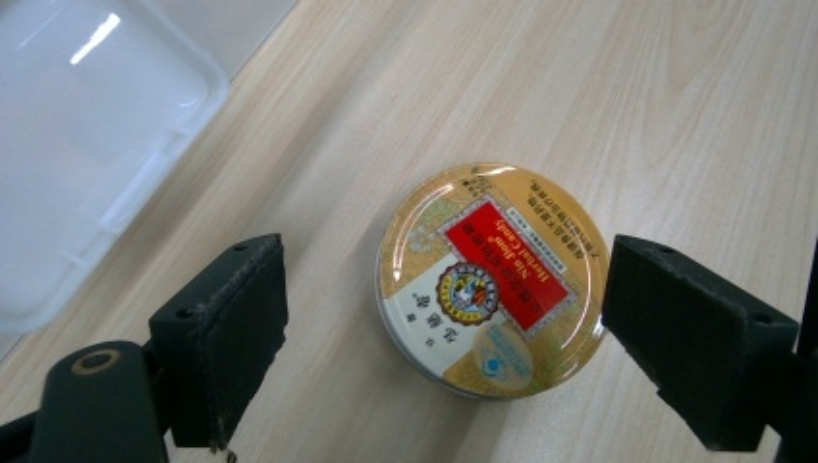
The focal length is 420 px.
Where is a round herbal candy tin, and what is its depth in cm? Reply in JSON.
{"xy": [492, 255], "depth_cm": 12.3}
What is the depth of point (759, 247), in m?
0.158
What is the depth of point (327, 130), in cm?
16.0
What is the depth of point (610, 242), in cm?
15.4
